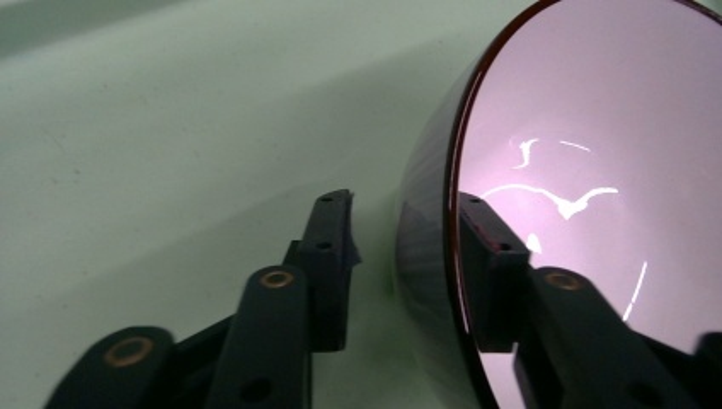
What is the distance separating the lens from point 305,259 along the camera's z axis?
3.04 inches

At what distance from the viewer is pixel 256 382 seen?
52 mm

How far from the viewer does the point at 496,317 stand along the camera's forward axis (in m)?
0.078

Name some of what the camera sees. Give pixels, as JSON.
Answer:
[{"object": "bowl", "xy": [598, 171]}]
